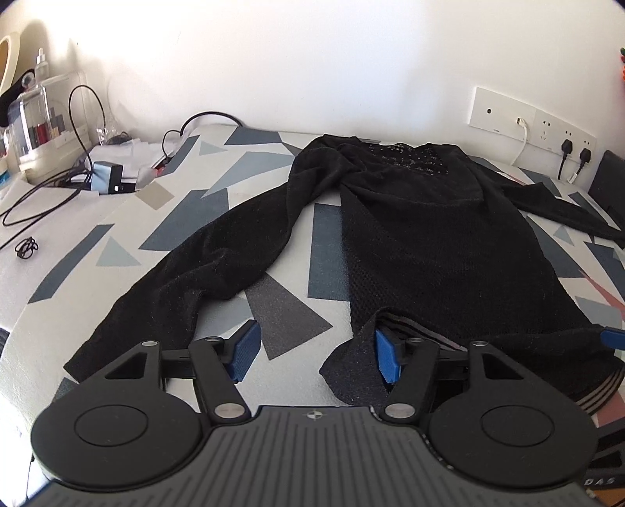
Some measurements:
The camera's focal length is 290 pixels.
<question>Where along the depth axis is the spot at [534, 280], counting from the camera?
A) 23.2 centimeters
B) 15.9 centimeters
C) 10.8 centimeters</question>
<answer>A) 23.2 centimeters</answer>
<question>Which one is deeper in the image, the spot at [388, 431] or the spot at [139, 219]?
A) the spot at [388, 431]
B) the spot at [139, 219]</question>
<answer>B) the spot at [139, 219]</answer>
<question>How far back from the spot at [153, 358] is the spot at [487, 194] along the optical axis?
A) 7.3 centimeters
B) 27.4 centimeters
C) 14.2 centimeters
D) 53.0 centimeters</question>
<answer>B) 27.4 centimeters</answer>
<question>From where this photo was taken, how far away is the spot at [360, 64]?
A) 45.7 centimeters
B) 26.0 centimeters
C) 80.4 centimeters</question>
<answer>A) 45.7 centimeters</answer>
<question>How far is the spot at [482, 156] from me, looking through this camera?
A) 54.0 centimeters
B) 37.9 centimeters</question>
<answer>A) 54.0 centimeters</answer>
